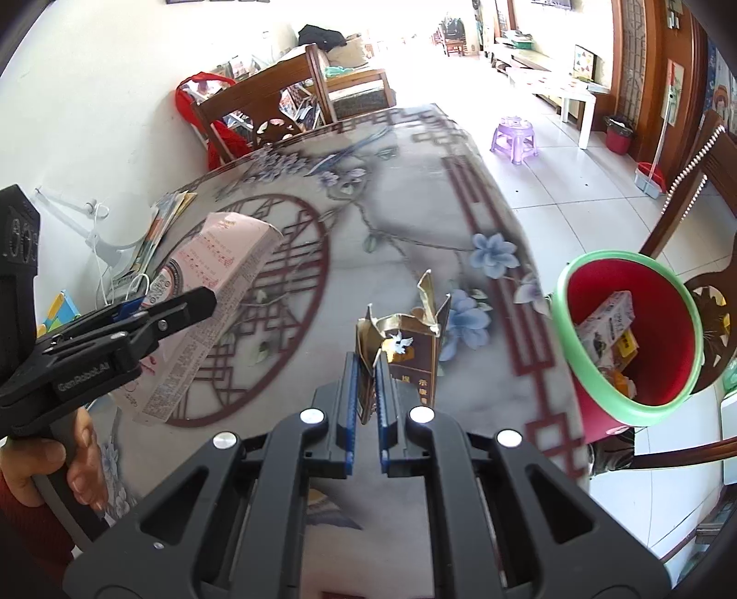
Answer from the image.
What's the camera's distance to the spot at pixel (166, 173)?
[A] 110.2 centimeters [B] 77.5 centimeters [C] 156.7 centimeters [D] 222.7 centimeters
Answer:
B
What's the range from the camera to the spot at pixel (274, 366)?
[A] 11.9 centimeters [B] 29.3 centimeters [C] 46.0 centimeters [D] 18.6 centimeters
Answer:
B
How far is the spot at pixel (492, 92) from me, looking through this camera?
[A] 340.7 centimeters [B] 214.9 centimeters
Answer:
B
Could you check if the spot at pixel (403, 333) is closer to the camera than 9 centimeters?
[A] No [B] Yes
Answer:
A
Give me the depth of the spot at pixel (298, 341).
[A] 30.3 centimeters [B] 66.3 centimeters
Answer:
A
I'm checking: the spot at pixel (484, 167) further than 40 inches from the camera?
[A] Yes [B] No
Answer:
B
